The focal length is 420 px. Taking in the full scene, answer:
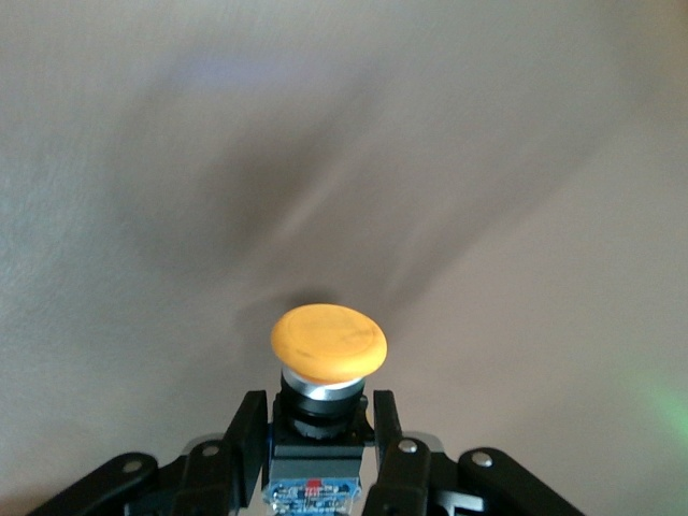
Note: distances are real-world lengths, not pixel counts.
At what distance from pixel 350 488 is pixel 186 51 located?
0.519ft

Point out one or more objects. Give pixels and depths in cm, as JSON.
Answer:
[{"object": "orange-yellow cap", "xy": [329, 342], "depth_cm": 13.4}]

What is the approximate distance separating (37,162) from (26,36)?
37mm

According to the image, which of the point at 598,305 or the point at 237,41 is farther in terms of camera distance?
the point at 598,305

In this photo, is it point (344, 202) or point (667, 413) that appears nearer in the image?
point (344, 202)

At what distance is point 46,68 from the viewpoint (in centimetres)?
12.1

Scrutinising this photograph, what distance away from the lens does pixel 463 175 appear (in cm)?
17.3

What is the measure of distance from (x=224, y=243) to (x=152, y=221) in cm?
2.7

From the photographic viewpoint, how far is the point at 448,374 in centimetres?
23.3

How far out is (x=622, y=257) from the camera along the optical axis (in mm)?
222

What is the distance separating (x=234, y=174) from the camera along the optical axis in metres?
0.150

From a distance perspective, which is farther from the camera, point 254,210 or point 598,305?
point 598,305

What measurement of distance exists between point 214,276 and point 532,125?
144 millimetres

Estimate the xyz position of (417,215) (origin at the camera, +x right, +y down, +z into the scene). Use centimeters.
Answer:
(3.0, -1.9, 17.7)

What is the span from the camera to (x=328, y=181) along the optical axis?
16.0 centimetres

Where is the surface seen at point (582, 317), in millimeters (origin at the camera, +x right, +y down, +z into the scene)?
(136, 33, 238)

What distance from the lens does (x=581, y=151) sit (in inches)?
7.17

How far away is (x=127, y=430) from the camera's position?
19.5 centimetres
